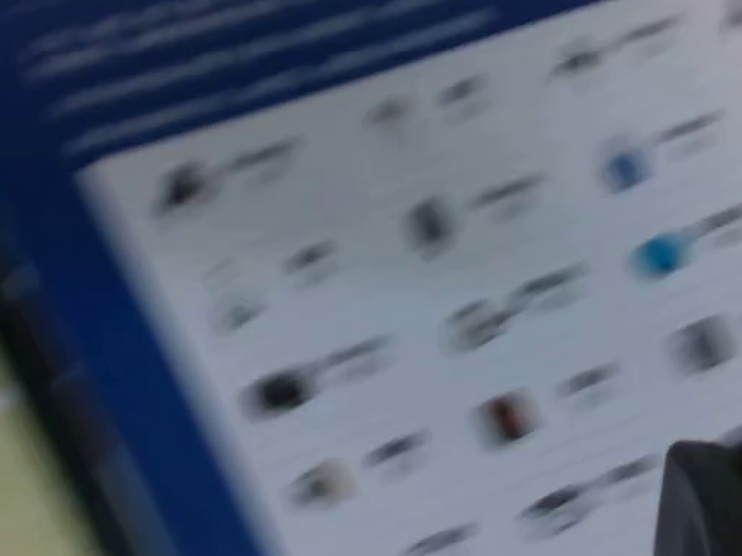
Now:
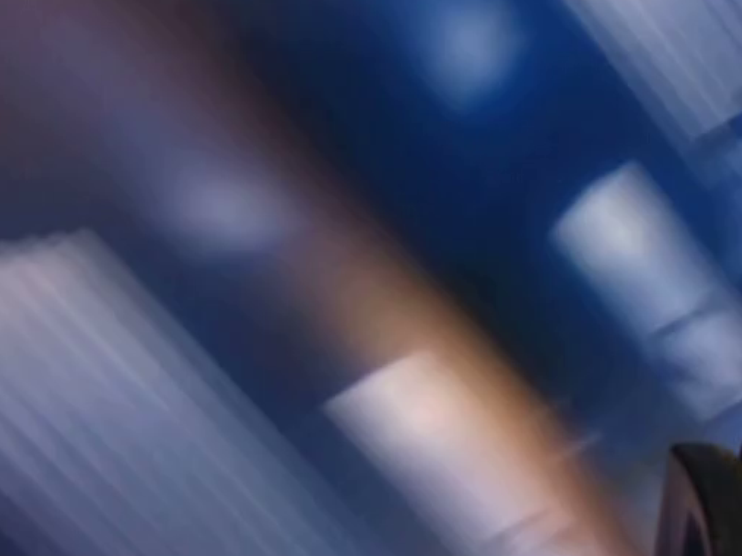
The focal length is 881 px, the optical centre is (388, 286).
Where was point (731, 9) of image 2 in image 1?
out of view
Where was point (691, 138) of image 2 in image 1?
out of view
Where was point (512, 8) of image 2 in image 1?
out of view
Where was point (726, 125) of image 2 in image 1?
out of view
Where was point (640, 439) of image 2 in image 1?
out of view
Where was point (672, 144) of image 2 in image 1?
out of view
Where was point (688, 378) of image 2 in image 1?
out of view
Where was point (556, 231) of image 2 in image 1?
out of view
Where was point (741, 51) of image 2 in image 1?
out of view
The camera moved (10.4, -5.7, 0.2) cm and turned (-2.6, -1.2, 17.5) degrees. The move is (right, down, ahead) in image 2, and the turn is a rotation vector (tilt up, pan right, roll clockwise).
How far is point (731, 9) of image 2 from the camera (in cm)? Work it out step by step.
Match in image 1: out of view, so can't triangulate
Estimated depth ~ 27.5 cm
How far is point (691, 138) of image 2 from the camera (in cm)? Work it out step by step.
Match in image 1: out of view, so can't triangulate
Estimated depth ~ 26.2 cm
